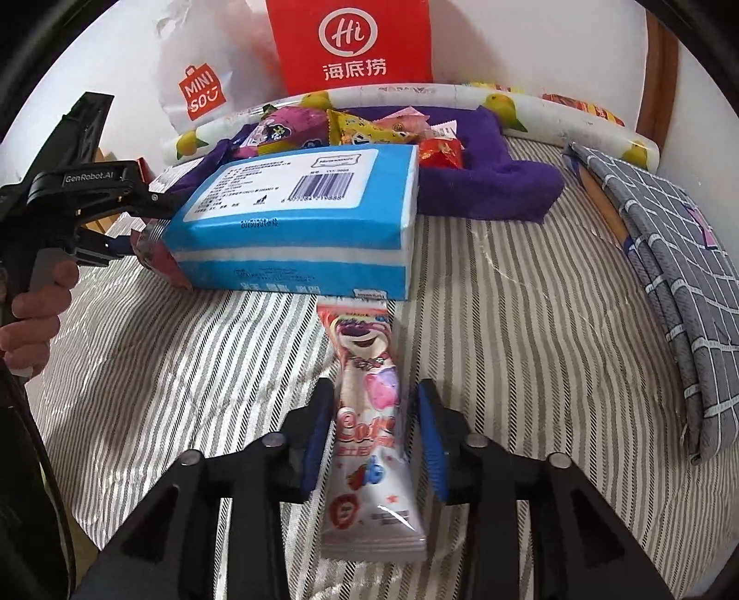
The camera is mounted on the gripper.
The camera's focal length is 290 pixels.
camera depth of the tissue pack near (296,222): 12.2 centimetres.
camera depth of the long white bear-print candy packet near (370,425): 9.6 centimetres.
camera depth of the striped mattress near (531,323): 14.4 centimetres.
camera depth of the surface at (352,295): 16.0 centimetres.
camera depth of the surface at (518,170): 16.8 centimetres.
